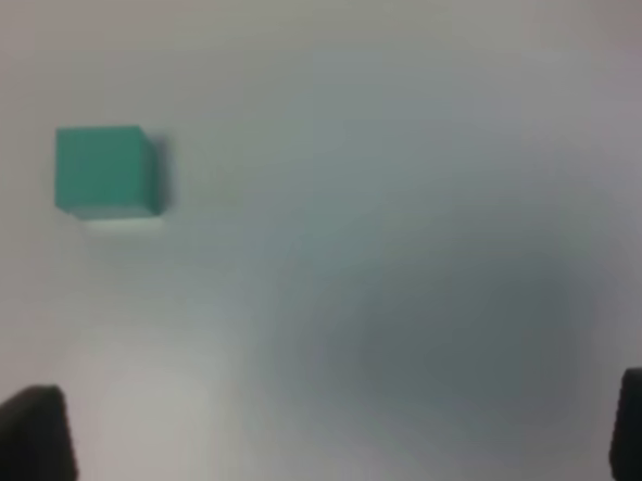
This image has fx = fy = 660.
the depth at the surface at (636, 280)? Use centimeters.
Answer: 37.0 cm.
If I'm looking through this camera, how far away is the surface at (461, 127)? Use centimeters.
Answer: 38.7 cm.
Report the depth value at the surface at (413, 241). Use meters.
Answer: 0.372 m.
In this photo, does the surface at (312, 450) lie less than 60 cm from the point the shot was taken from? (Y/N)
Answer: Y.
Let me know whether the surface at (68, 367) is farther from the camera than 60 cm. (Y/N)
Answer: N.
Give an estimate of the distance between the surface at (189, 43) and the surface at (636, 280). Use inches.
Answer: 11.4 in.
